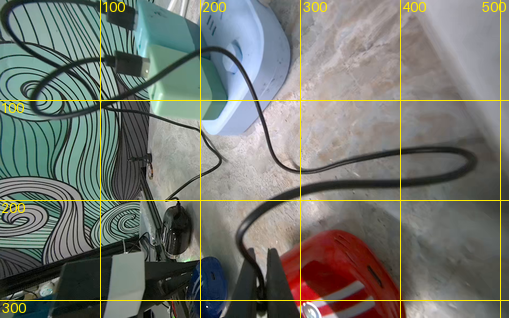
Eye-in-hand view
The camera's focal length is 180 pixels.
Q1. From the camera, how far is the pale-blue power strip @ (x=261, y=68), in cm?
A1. Somewhere near 11.1 cm.

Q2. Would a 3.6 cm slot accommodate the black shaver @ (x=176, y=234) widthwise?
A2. no

